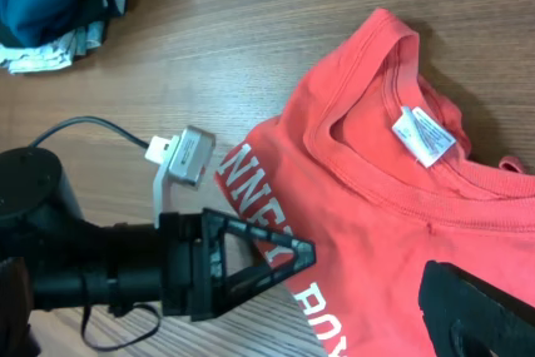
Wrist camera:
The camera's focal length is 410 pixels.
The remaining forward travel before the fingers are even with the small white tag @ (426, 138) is 0.171 m.
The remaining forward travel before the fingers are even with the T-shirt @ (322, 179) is 0.194 m.
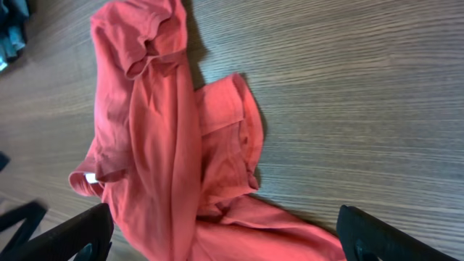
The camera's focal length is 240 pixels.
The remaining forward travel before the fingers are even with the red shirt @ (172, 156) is 0.160 m.
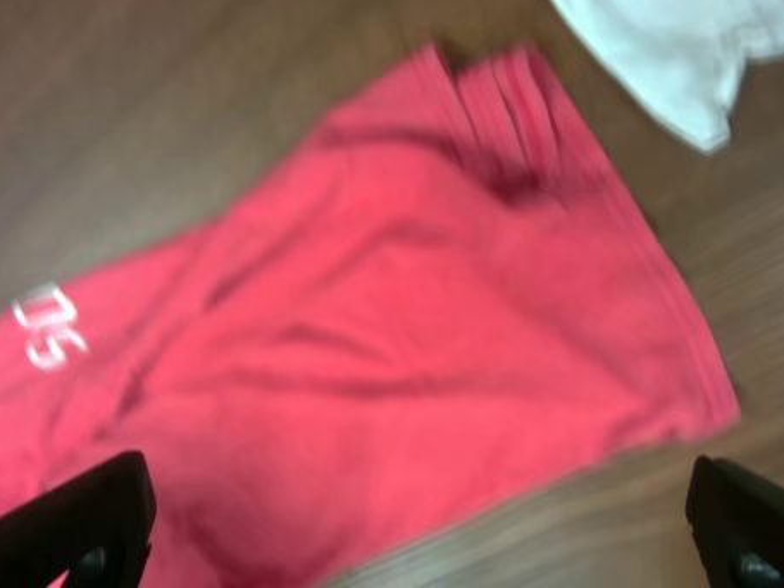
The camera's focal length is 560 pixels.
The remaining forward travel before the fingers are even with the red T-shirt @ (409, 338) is 0.244 m.
